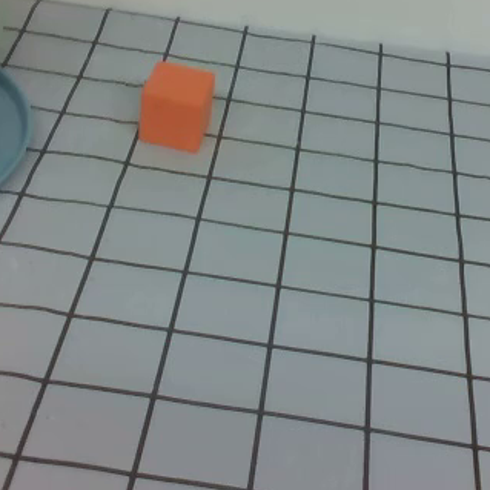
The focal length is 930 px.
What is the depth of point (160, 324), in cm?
45.5
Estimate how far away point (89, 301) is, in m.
0.46
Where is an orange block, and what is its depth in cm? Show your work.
Pixel: (177, 103)
Opposite edges: (167, 148), (184, 64)
Size in pixels = √((184 − 167)² + (148 − 64)²) = 86 px
Real size ≈ 5.2 cm
Depth = focal length × real size / size in pixels = 930 × 5.2 / 86 = 56.2 cm
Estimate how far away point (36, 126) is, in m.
0.56
